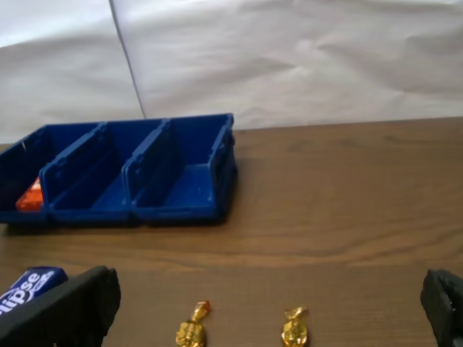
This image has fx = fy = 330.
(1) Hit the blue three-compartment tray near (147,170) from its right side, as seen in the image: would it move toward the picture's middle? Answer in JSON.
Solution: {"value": "no"}
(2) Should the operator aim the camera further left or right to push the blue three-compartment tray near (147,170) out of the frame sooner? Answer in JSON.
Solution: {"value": "right"}
